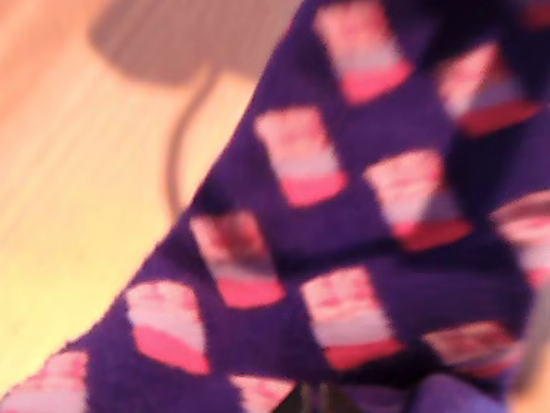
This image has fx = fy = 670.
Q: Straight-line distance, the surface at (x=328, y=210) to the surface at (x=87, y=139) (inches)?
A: 2.6 in
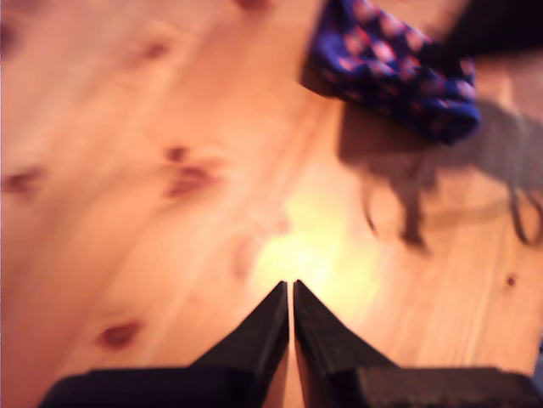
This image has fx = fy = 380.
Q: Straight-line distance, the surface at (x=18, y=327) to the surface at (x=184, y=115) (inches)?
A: 8.2 in
